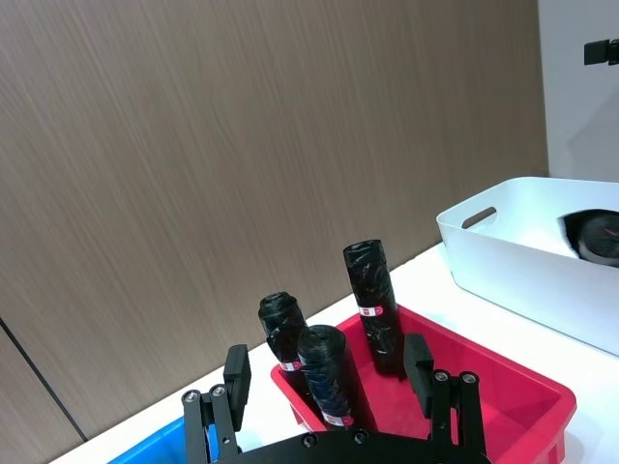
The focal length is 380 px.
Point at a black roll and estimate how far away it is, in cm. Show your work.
Position in the image: (364, 256)
Edges: (360, 243), (395, 374)
Size in pixels = √((395 - 360)² + (374 - 243)²) = 136 px
Actual size ≈ 16.3 cm
Depth = focal length × actual size / size in pixels = 380 × 16.3 / 136 = 45.5 cm
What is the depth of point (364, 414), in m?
0.315
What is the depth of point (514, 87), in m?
0.746
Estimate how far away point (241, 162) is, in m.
0.542
